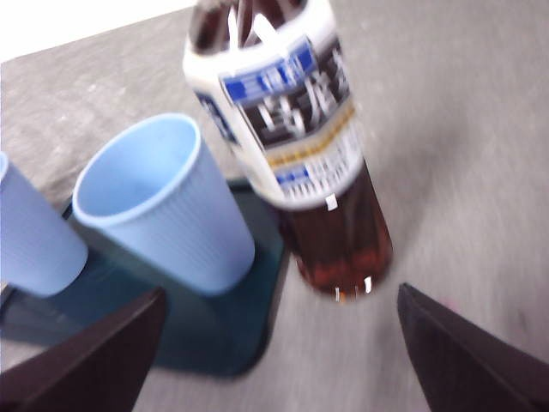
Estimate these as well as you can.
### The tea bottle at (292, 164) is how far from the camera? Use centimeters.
15 centimeters.

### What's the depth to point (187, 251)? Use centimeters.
24 centimeters.

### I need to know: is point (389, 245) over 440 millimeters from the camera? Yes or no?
No.

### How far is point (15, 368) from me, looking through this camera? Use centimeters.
8 centimeters.

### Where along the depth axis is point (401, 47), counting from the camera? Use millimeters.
399 millimeters.

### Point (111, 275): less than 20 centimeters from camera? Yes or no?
No.

